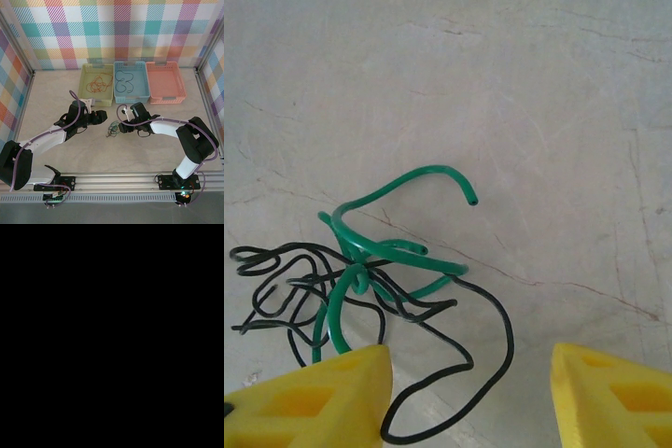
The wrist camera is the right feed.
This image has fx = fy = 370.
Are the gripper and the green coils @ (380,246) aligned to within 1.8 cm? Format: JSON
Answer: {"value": false}
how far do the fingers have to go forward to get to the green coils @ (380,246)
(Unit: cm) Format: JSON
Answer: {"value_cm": 3.2}
